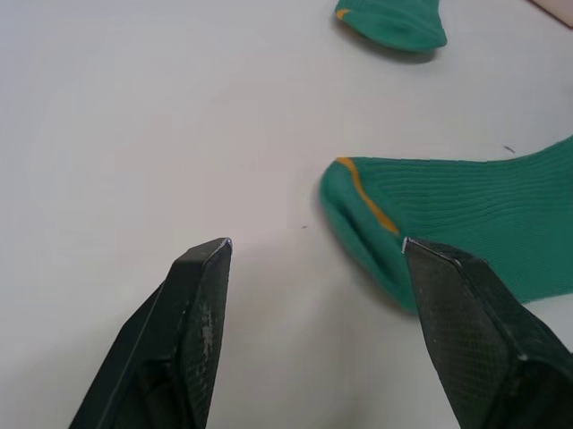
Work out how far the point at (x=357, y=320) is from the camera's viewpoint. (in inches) 5 inches
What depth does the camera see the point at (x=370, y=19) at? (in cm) 22 centimeters
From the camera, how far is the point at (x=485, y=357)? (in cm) 6 centimeters
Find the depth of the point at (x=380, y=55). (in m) 0.22 meters
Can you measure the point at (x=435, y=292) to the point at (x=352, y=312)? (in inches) 2 inches
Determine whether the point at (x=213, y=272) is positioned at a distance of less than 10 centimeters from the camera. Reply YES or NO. YES
